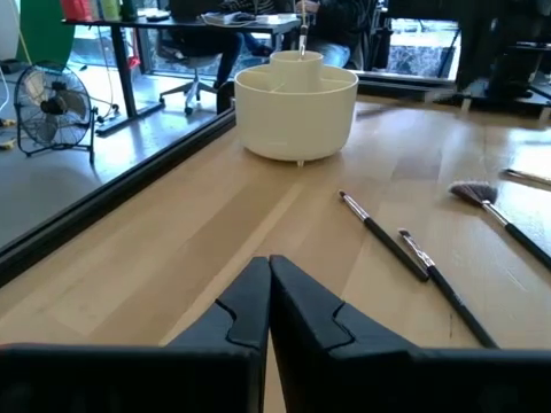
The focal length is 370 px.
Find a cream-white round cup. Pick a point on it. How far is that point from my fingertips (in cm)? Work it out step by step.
Where the fingertips would meet: pixel (269, 274), depth ≈ 11.0 cm
Cream-white round cup: pixel (295, 109), depth ≈ 40.6 cm
Forward = object depth - fingertip depth = 40.6 - 11.0 = 29.6 cm
Right of the fingertips ≈ 5.6 cm
Down from the fingertips ≈ -12.9 cm
Straight-line distance = √(forward² + right² + down²) = √(29.6² + 5.6² + (-12.9)²) = 32.8 cm
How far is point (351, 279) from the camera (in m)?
0.291
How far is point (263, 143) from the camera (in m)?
0.444
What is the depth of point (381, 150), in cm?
49.0
